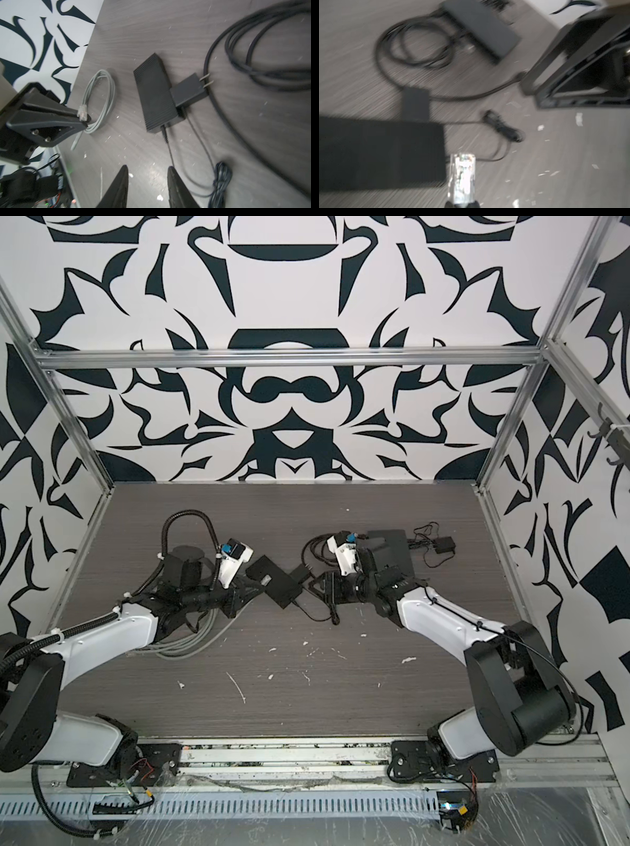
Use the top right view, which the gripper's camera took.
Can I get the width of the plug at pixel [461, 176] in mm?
13mm
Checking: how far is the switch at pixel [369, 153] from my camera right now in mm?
179mm
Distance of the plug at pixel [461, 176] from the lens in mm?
88mm
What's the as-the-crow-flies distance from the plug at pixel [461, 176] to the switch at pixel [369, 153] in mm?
129mm
